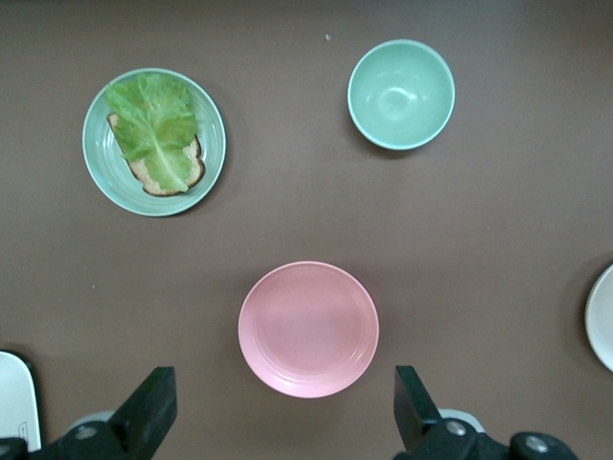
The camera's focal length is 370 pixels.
In the pointing direction, the distance still to close between the jaws and the pink plate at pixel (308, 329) is 375 mm.
Depth-wise, along the approach, the pale green bowl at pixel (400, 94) lies in front of the fingers by 361 mm.
Measured sideways from the fingers, the position of the pink plate is 9 mm right.
The side-to-side move that centers the gripper on the pale green bowl is 134 mm right.
